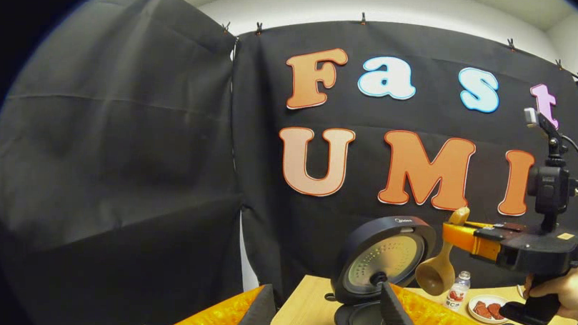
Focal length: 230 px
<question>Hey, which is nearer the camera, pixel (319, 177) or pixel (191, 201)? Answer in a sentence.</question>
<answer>Between pixel (319, 177) and pixel (191, 201), the lens is nearest to pixel (191, 201).</answer>
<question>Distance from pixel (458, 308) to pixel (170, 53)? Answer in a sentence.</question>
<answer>Taking depth into account, pixel (170, 53) and pixel (458, 308) are 1426 millimeters apart.</answer>
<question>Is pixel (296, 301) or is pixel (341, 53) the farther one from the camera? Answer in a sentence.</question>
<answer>Of pixel (296, 301) and pixel (341, 53), the one sitting further away is pixel (341, 53).</answer>
